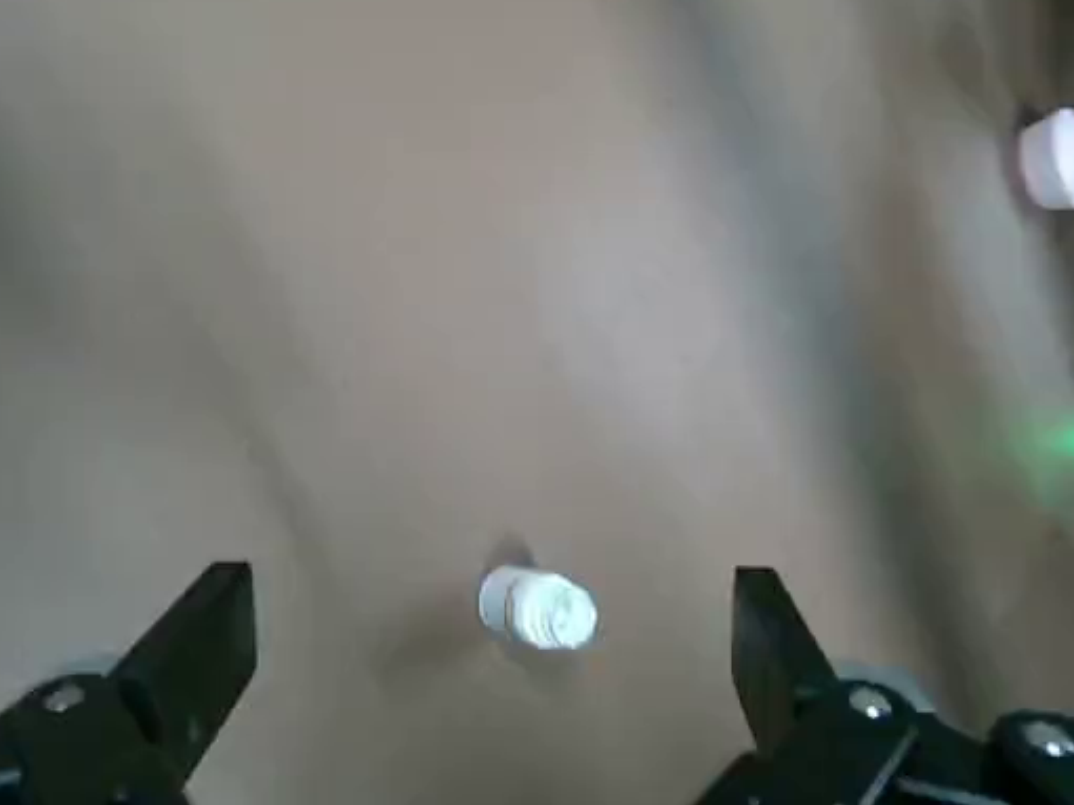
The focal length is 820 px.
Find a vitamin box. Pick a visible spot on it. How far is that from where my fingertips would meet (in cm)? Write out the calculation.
Where the fingertips would meet: at (498, 581), depth ≈ 15.6 cm
Vitamin box: at (539, 610), depth ≈ 37.4 cm
Forward = object depth − fingertip depth = 37.4 − 15.6 = 21.8 cm
Right of the fingertips ≈ 0.7 cm
Down from the fingertips ≈ 8.4 cm
Straight-line distance = √(forward² + right² + down²) = √(21.8² + 0.7² + 8.4²) = 23.4 cm
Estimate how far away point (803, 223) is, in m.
0.63
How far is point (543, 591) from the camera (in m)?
0.38
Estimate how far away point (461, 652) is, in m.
0.40
